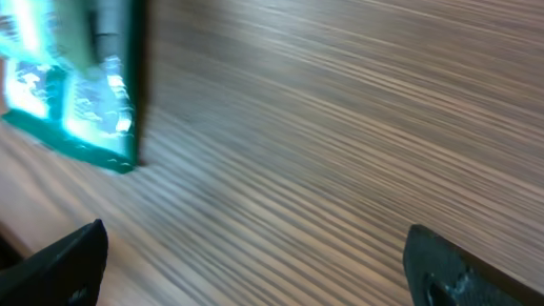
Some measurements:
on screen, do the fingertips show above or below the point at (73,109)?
below
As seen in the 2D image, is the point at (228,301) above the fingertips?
no
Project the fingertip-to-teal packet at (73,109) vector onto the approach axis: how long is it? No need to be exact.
approx. 15 cm
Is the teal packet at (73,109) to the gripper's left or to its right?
left
